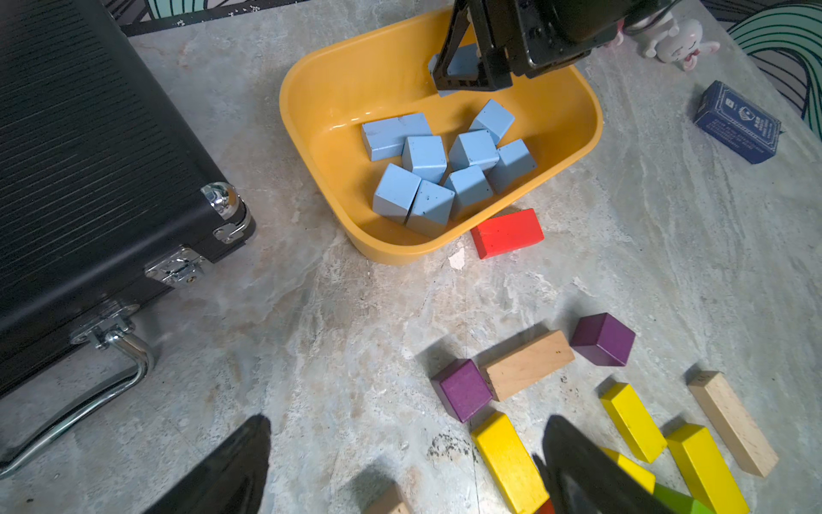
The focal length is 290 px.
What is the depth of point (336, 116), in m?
0.27
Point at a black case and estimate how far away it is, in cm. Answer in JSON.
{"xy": [107, 166], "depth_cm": 16.8}
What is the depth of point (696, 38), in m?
0.35
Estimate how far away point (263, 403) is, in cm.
20.4
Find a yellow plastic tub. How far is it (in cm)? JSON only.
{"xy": [361, 81], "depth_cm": 25.5}
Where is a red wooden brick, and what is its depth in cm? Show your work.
Position in the image: (509, 232)
Endpoints: (475, 242), (539, 223)
Apparent size = √((539 - 475)² + (242 - 223)²) = 67 px
Actual size ≈ 6.3 cm
Depth = focal length × actual size / apparent size = 290 × 6.3 / 67 = 27.3 cm
